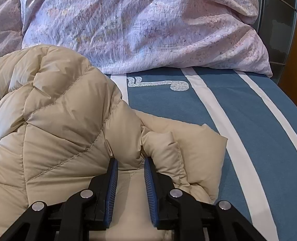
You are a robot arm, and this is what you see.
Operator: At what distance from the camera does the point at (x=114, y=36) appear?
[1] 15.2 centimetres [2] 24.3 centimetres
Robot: 2
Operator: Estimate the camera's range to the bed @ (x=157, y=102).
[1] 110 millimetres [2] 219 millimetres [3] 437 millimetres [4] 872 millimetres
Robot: 2
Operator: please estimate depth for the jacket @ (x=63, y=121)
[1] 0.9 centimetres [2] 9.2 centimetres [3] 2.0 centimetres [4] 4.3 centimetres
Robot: 2
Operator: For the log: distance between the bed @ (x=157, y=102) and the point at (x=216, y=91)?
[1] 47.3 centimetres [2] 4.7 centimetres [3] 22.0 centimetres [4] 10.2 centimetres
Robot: 4
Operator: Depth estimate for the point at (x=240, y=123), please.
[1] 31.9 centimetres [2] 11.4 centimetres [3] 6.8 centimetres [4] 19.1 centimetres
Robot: 4
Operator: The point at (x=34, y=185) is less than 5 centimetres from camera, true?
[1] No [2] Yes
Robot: 1
